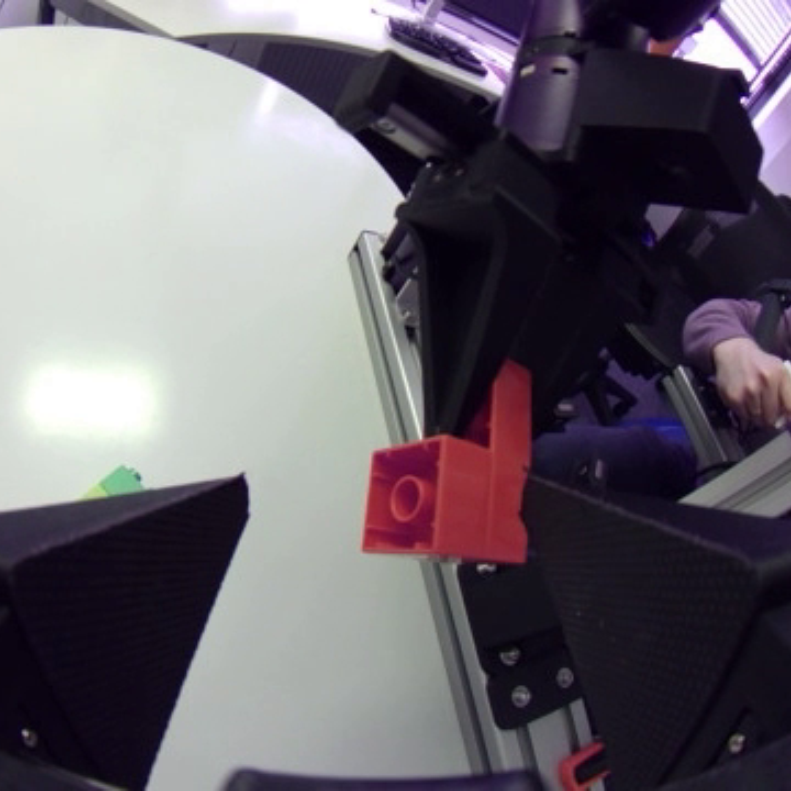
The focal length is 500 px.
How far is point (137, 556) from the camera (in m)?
0.065
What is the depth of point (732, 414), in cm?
59.9
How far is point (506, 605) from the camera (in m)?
0.260
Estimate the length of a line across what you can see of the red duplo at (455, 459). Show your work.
Actual span ≈ 4.8 cm
Edge pixels: (372, 456), (528, 463)
Apparent span = √((528 - 372)² + (463 - 456)²) = 156 px
